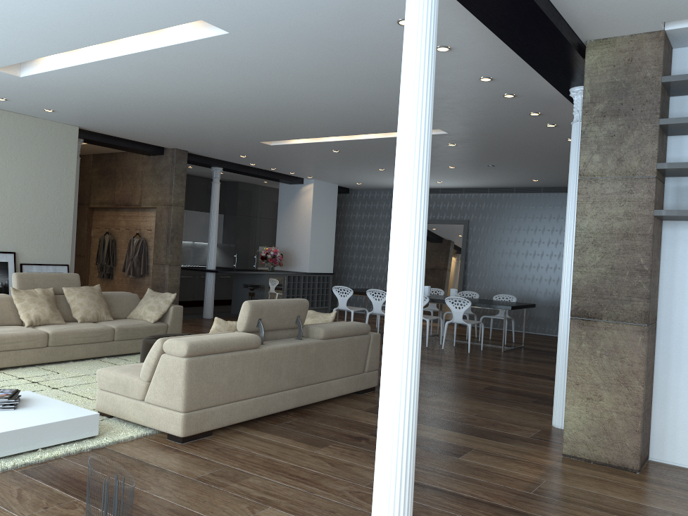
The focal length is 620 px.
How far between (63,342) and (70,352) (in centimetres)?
15

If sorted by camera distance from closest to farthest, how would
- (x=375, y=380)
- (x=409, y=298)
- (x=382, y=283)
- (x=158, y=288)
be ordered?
(x=409, y=298), (x=375, y=380), (x=158, y=288), (x=382, y=283)

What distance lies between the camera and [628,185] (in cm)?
429

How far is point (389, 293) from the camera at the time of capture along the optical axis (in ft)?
9.43

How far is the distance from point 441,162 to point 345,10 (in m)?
6.35

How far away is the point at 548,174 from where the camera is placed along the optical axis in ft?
35.9

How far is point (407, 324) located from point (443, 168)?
8.54m

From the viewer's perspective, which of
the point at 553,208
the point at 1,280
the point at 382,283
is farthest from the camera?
the point at 382,283

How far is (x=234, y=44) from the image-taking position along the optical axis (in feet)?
16.5

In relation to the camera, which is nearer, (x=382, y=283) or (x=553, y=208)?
(x=553, y=208)

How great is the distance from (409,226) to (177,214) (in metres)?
8.44

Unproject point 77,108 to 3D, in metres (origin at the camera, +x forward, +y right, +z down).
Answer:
(7.85, -3.35, -1.88)

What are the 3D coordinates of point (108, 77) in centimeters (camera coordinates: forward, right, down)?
(628, -237, -181)

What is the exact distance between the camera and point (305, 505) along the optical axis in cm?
336

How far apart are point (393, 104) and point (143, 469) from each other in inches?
176

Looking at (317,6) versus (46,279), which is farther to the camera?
(46,279)

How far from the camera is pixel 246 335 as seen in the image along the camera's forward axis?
4.79 metres

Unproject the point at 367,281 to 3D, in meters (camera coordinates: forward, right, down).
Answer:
(15.01, 0.58, 0.56)

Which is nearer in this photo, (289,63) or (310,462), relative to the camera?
(310,462)

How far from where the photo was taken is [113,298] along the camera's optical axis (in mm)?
7872

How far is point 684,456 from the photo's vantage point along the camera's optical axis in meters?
4.41

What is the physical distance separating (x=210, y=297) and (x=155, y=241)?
1.72 meters

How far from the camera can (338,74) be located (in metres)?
5.68
